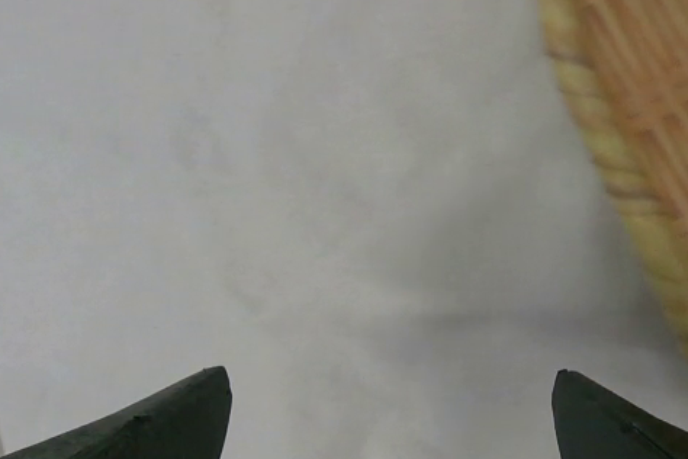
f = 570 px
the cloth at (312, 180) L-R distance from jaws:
left 2.8 centimeters
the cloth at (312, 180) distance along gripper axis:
7.6 centimeters
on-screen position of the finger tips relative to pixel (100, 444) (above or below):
above
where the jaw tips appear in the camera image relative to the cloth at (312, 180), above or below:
below
